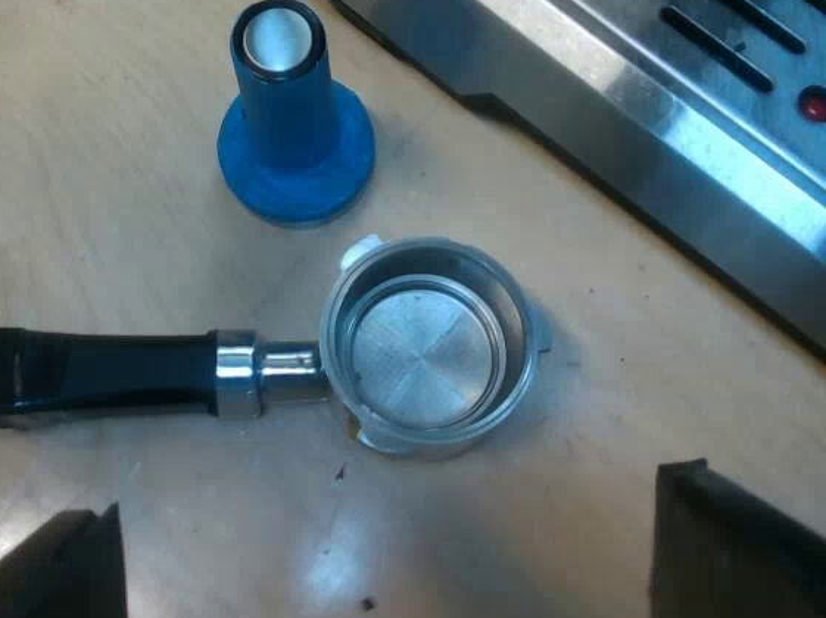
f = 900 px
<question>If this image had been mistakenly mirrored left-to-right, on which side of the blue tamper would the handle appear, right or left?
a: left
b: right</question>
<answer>b</answer>
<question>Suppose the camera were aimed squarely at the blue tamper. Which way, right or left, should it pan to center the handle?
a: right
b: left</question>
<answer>b</answer>
